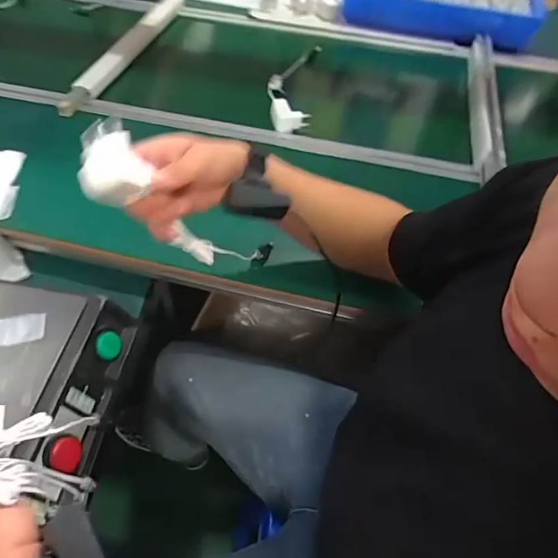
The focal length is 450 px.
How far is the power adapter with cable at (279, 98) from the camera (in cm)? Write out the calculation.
Edge pixels: (305, 52), (290, 134)
Actual size ≈ 16.4 cm
Apparent size = √((305 - 290)² + (134 - 52)²) = 83 px
Distance = focal length · actual size / apparent size = 450 · 16.4 / 83 = 88.9 cm
